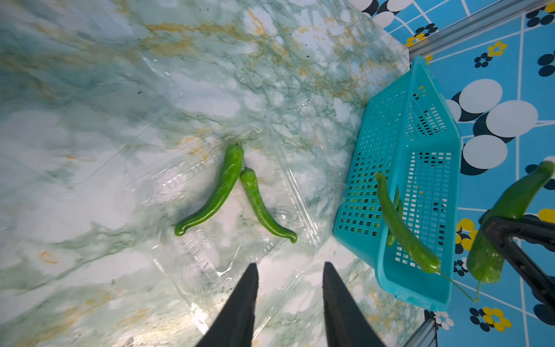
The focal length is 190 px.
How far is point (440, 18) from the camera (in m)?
0.472
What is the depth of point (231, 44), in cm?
24.2
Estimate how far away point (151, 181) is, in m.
0.186
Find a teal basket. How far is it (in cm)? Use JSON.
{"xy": [390, 126], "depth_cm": 31.0}
